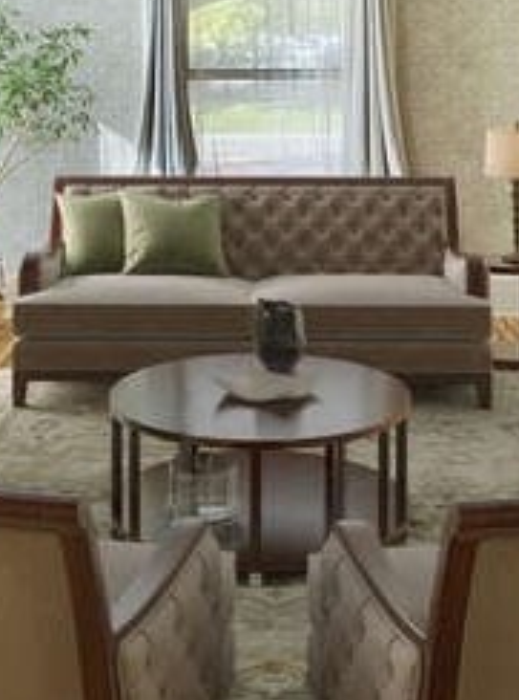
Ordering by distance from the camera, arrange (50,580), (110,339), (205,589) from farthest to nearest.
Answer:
(110,339) → (205,589) → (50,580)

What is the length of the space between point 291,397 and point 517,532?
2.17 m

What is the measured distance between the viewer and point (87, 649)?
2101 millimetres

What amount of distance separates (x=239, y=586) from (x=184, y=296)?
2081 millimetres

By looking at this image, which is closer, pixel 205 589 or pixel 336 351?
pixel 205 589

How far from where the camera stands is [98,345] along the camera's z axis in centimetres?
578

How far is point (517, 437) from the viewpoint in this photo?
17.9ft

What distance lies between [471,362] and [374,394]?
160cm

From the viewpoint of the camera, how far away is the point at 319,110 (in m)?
7.79

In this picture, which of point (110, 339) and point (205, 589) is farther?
point (110, 339)

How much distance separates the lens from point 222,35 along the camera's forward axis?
771 centimetres

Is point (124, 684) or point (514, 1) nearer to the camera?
point (124, 684)

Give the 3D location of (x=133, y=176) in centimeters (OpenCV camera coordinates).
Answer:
(-64, -88, 711)

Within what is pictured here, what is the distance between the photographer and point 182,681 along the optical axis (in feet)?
8.16

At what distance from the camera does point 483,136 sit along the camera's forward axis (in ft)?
25.9

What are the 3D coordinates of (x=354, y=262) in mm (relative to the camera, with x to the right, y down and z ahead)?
(434, -405, 6541)

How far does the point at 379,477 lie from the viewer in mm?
4331

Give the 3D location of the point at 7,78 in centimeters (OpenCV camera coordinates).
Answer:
(-133, -142, 731)

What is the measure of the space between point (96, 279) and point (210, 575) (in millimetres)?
3524

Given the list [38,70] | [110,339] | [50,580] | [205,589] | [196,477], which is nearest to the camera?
[50,580]

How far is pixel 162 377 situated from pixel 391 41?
12.3ft

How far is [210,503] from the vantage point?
12.7 ft

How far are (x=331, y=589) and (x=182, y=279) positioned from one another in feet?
11.5
